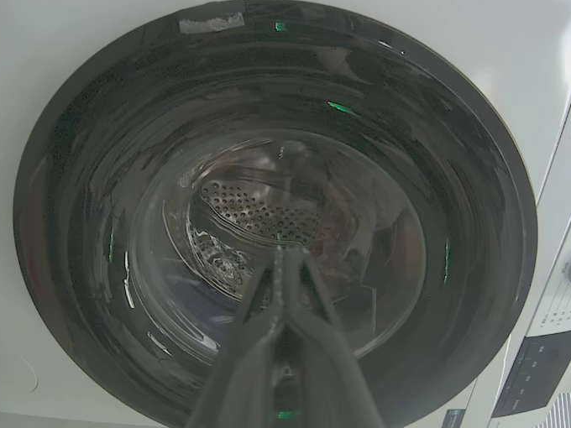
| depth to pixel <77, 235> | 39.5 cm. |
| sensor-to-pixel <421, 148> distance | 33.0 cm. |
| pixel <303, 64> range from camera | 30.5 cm. |
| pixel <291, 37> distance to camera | 29.7 cm. |
